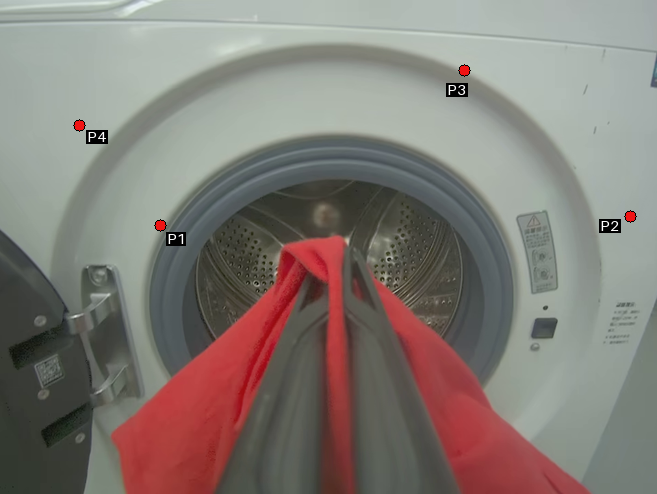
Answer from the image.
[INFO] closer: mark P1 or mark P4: Mark P4.
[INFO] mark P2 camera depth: 26.6 cm.
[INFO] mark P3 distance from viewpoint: 22.8 cm.
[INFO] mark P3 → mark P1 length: 26.6 cm.
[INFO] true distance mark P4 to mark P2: 43.9 cm.
